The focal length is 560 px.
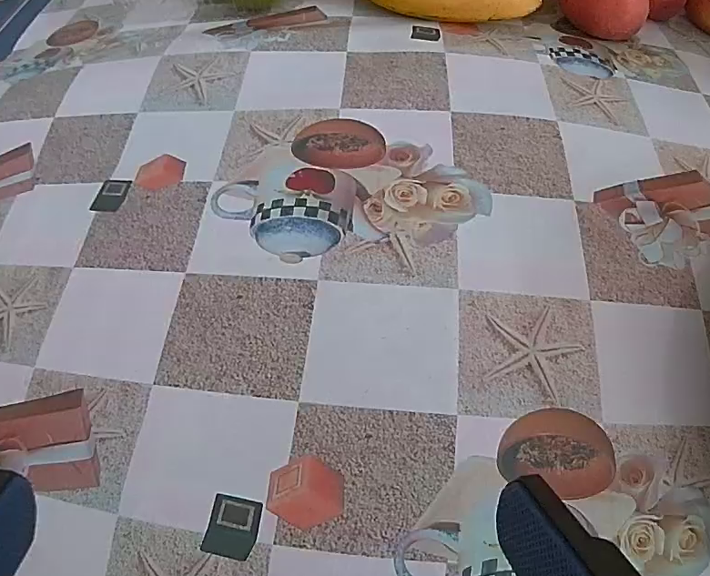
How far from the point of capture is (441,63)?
351mm

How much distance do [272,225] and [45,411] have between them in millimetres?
148

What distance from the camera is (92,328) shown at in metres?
0.254

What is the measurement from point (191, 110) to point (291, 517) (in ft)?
0.846

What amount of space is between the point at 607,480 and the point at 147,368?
0.210 metres

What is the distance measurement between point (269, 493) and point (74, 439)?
9.4 cm

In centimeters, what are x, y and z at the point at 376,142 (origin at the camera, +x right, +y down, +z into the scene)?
(1.4, -8.4, 31.6)

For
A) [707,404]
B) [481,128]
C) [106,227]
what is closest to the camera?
[707,404]

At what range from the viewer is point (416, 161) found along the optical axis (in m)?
0.308

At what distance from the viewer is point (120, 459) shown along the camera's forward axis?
0.217 m

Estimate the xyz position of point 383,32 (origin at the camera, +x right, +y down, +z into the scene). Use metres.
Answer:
(0.026, -0.184, 0.376)

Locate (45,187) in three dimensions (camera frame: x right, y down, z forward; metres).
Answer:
(-0.193, -0.066, 0.310)

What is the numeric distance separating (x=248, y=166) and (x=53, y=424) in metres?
0.176

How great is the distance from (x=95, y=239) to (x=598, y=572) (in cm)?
28.7

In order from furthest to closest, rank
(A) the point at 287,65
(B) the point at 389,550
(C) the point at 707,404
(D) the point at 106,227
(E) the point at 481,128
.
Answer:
1. (A) the point at 287,65
2. (E) the point at 481,128
3. (D) the point at 106,227
4. (C) the point at 707,404
5. (B) the point at 389,550

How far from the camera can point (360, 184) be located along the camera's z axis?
299 mm

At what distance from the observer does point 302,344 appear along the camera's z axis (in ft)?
0.812

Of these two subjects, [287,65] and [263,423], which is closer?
[263,423]

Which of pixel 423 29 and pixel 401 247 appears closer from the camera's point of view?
pixel 401 247

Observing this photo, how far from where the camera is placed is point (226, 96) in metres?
0.344

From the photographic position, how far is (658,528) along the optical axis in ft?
0.640

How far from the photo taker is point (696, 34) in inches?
15.71

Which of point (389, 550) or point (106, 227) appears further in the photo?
point (106, 227)
